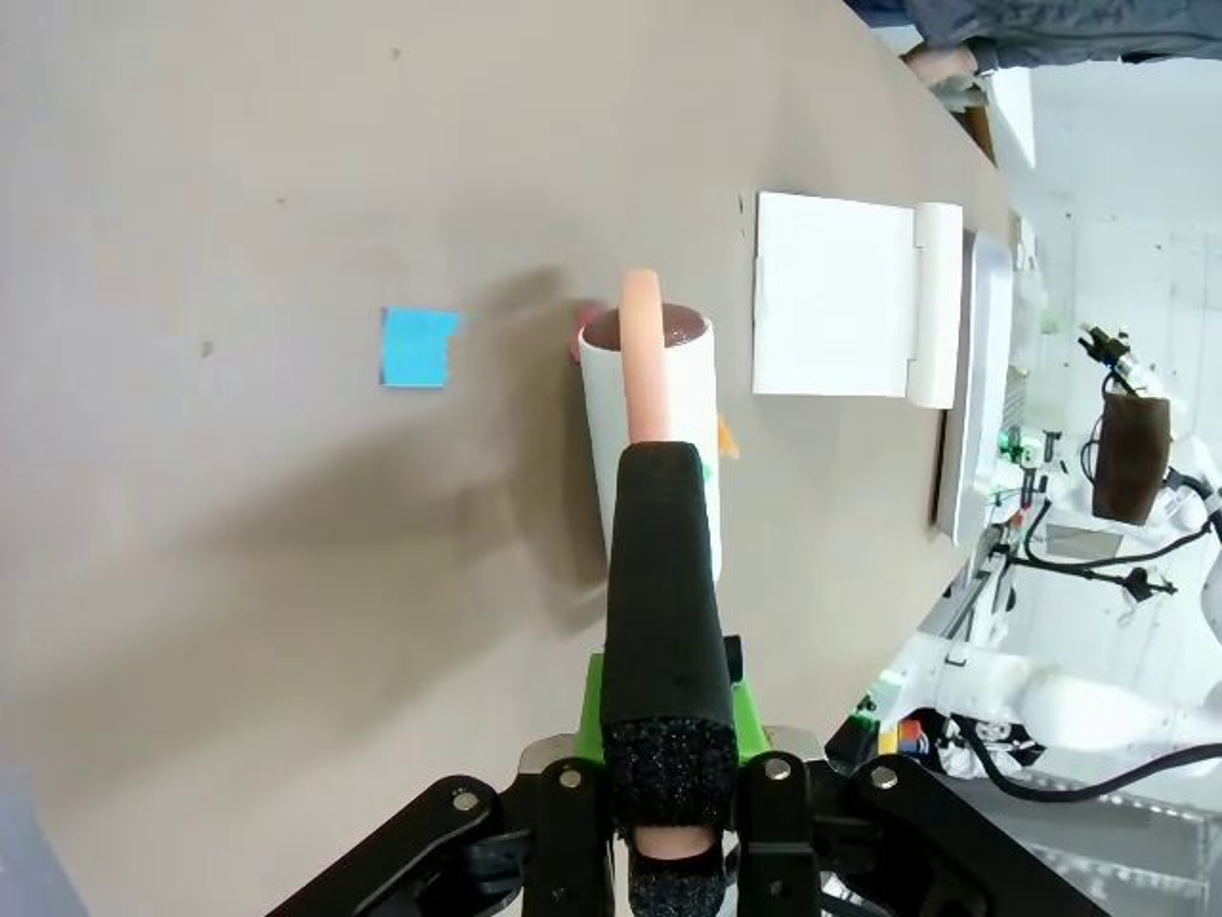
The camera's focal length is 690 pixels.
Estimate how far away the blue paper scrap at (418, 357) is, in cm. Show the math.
True size: about 2.3 cm
Endpoints: (416, 388), (422, 308)
Size in pixels = sqrt((422 - 416)^2 + (388 - 308)^2) = 80 px
Distance = focal length * true size / size in pixels = 690 * 2.3 / 80 = 19.8 cm
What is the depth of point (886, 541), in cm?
59.1
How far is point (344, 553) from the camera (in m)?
0.186
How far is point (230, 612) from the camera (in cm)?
16.1
